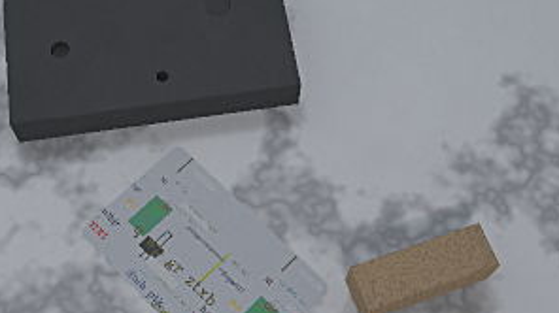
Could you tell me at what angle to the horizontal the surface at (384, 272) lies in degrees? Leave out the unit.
0
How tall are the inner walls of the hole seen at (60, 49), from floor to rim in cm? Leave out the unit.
0.4
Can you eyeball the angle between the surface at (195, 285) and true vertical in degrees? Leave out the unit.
90
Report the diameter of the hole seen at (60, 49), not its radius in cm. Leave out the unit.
0.8
